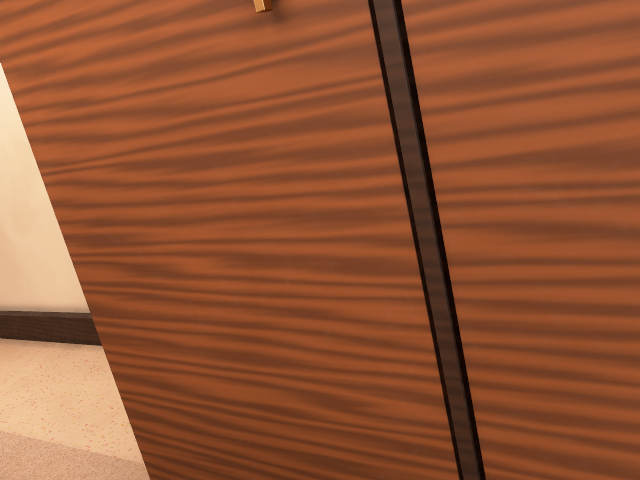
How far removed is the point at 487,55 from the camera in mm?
640

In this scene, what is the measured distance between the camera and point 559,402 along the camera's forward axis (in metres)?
0.74

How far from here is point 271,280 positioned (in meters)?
0.91

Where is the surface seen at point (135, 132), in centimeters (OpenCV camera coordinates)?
(-30.3, -17.7, 95.0)

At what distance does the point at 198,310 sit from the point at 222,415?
0.22 meters

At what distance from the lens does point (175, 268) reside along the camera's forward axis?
101.5 cm

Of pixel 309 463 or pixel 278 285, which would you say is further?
pixel 309 463

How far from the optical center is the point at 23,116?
3.542 ft

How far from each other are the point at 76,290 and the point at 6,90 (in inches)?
33.97

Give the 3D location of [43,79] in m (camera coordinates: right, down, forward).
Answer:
(-0.486, -0.282, 1.017)

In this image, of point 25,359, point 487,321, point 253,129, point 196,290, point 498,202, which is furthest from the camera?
point 25,359

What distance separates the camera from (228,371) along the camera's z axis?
1039 millimetres

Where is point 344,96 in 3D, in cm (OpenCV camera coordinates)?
(3.1, -18.4, 74.2)

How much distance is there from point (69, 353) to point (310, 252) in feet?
6.43

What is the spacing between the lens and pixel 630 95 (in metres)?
0.59

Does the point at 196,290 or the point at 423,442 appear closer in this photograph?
the point at 423,442

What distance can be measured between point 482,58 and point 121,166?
63.4 cm

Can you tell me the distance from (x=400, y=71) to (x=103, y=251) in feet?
2.26

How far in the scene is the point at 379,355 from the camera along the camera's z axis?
2.814ft

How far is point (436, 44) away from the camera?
663 millimetres

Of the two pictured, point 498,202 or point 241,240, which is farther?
point 241,240

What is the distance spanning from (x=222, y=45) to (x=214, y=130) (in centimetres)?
12.5

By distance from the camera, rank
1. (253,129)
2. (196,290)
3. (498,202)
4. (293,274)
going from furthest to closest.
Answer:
(196,290), (293,274), (253,129), (498,202)
